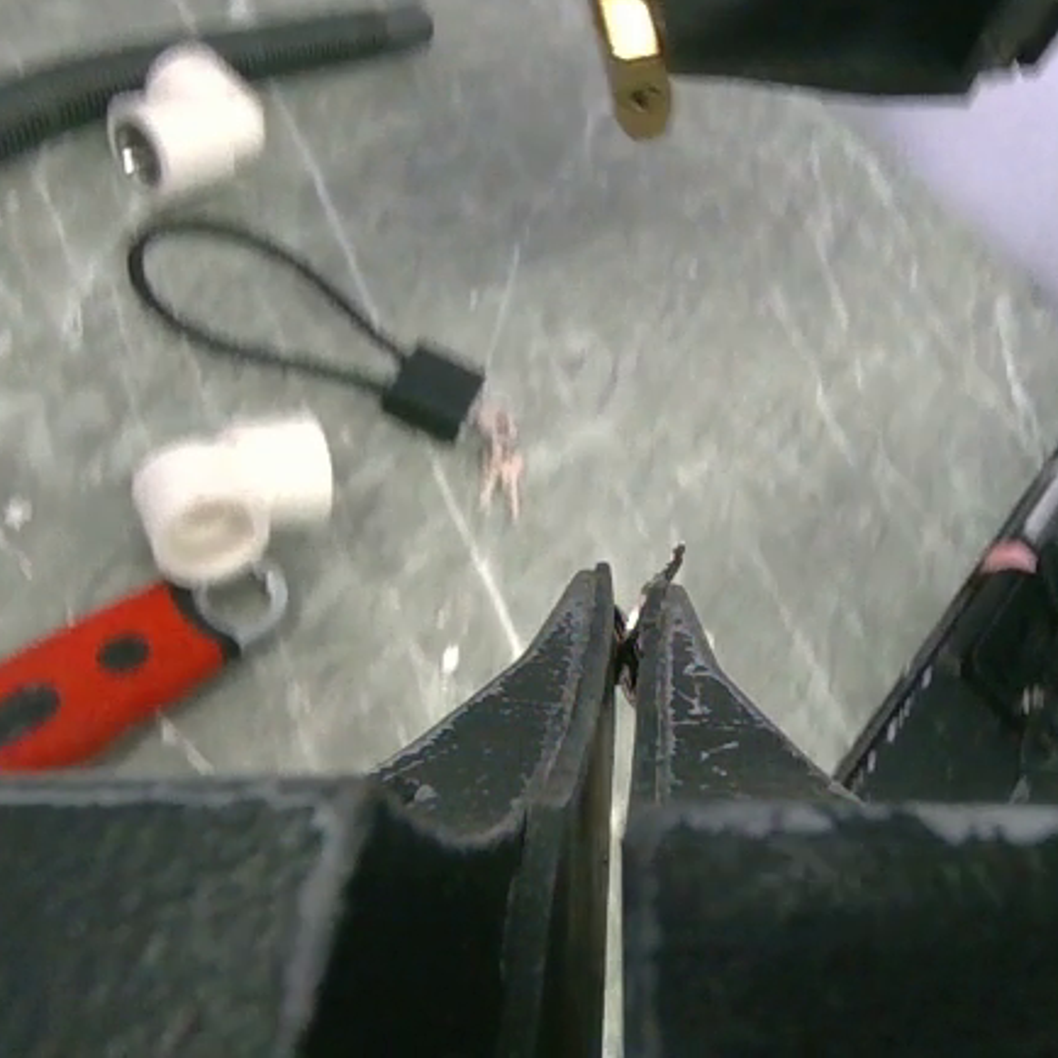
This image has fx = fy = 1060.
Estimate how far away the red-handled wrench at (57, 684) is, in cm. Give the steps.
Physical size ≈ 3.6 cm
Endpoints: (37, 645), (96, 757)
Size in the image = √((96 - 37)² + (757 - 645)²) = 127 px
Distance = focal length · physical size / size in the image = 1060 · 3.6 / 127 = 30.0 cm
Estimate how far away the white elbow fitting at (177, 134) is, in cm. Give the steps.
Physical size ≈ 6.0 cm
Endpoints: (132, 178), (240, 75)
Size in the image = √((240 - 132)² + (178 - 75)²) = 149 px
Distance = focal length · physical size / size in the image = 1060 · 6.0 / 149 = 42.7 cm
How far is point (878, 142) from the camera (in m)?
0.732
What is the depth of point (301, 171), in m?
0.454
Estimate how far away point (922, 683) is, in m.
0.473
